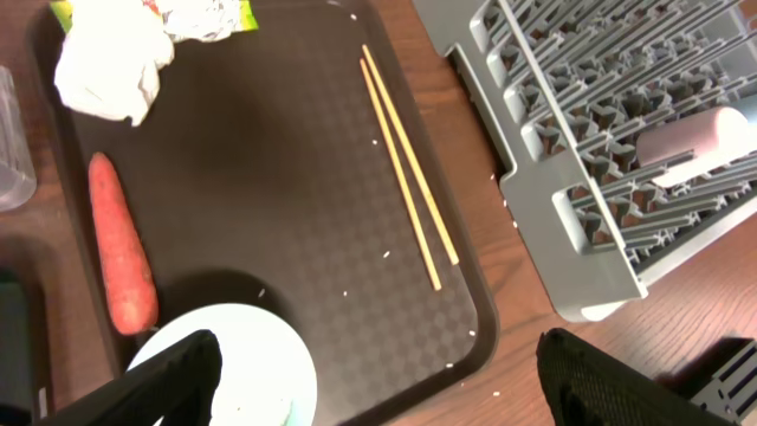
**Self-check: in my camera frame, up or down to aim at the white bowl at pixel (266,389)? Tell me briefly.**
Head down to aim at the white bowl.

**How much space is there between your fingertips and the white tissue at pixel (116,45)? Tell me briefly.**
Estimated at 33.0 cm.

**What's the range from the camera to the brown serving tray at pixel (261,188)? Tell me briefly.**
Estimated at 33.1 cm.

**Work out how far left or right the brown serving tray is from the claw. Tell me briefly.**
Best guess: 10.3 cm left.

**How far into the scene is the white bowl, counting from the camera? Tell me briefly.**
Looks like 28.0 cm.

**Sideways adjustment for the orange carrot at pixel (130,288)? Tell me briefly.**
Looks like 17.0 cm left.

**For alignment with the white bowl, would you move the gripper left or right? Tell me briefly.**
Confirmed: left.

